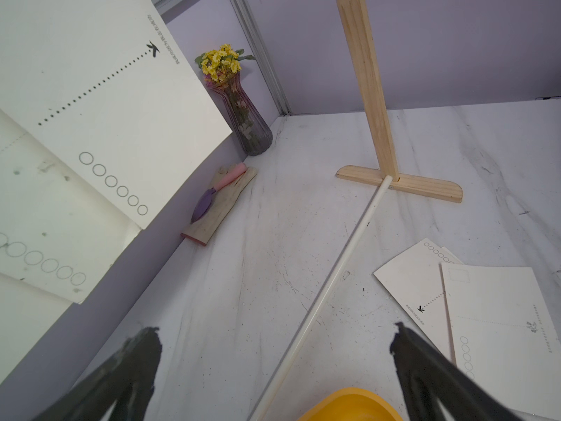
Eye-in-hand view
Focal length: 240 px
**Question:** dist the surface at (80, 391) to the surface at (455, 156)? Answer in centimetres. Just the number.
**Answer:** 54.0

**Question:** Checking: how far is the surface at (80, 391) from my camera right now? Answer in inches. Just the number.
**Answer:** 2.5

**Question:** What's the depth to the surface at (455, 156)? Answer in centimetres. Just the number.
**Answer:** 42.9

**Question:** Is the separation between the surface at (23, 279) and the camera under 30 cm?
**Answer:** Yes

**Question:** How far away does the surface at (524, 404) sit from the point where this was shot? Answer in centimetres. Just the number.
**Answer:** 23.3

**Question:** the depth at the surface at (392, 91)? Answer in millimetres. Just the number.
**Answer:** 615

